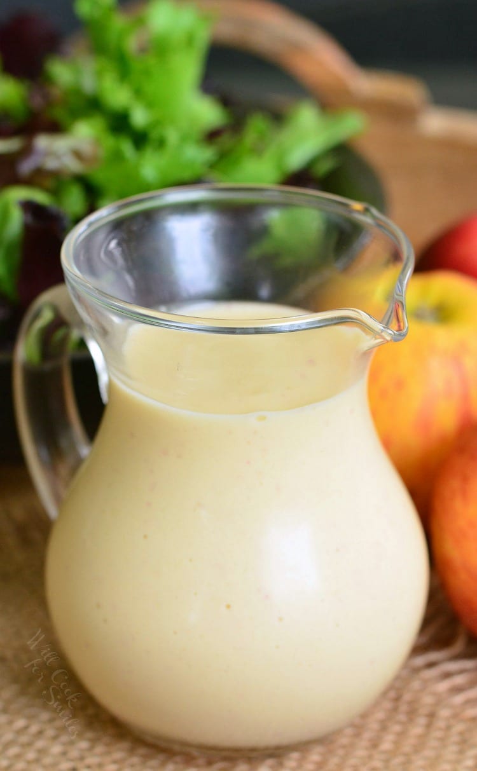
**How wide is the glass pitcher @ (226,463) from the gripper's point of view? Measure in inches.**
My estimate is 3.1 inches.

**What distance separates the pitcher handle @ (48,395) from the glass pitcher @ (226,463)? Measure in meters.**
roughly 0.080 meters

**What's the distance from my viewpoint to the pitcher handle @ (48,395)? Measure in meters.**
0.371 meters or so.

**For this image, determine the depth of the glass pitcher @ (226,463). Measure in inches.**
12.2 inches.

